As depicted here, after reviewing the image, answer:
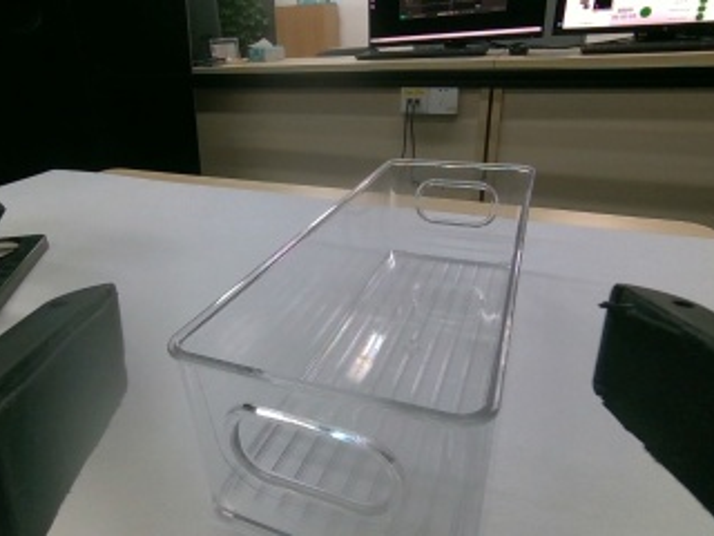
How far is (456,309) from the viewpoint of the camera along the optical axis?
30.4cm

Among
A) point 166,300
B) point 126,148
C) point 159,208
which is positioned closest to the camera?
point 166,300

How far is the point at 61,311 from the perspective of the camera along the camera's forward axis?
0.241 ft

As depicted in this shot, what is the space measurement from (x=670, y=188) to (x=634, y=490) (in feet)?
4.782

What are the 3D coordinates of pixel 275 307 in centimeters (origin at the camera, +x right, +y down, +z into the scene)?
(-3.6, 1.7, 21.3)

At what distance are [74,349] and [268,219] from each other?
1.296ft

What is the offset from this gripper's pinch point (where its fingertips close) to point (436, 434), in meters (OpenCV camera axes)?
(0.022, 0.035, 0.017)

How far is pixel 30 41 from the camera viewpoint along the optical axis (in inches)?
43.98

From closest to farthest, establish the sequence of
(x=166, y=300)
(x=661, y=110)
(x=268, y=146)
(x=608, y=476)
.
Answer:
(x=608, y=476)
(x=166, y=300)
(x=661, y=110)
(x=268, y=146)

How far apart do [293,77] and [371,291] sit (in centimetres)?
143.7

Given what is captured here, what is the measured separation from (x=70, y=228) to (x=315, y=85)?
127.7 cm

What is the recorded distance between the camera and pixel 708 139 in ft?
4.331

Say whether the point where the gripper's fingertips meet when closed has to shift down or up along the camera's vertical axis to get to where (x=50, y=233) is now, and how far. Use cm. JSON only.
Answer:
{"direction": "up", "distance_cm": 4.1}

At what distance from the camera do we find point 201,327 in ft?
0.526

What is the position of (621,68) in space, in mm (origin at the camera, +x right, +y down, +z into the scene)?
(579, -441, 1118)

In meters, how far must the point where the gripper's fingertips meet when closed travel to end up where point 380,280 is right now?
0.226

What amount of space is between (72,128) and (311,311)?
4.387ft

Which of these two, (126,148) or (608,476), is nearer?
(608,476)

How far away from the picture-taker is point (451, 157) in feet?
5.100

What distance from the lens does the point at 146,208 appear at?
0.492m

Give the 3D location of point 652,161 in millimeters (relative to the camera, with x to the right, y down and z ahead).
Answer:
(798, -288, 1386)

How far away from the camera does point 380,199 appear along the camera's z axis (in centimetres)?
33.8

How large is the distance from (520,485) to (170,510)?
0.134 m

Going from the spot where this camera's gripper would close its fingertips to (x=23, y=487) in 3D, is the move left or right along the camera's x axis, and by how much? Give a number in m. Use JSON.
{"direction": "left", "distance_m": 0.041}

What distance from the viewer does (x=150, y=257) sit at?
0.379 meters

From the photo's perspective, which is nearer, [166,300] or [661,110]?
[166,300]
